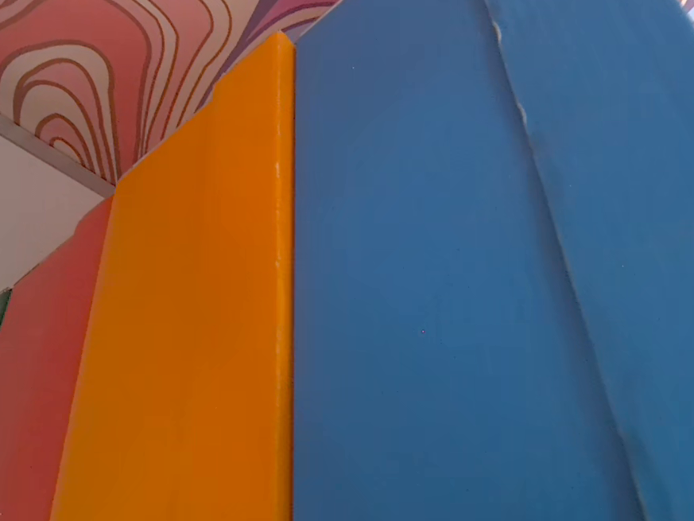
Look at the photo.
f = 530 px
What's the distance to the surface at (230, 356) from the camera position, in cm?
roughly 16.1 cm
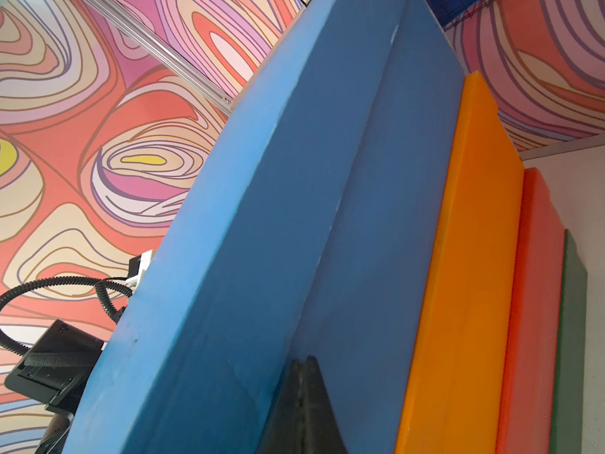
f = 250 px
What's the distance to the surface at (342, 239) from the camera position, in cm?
roughly 11.1 cm
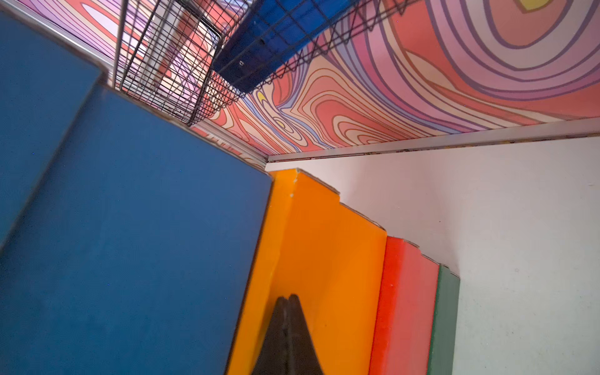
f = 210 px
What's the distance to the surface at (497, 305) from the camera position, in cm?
roughly 28.0 cm
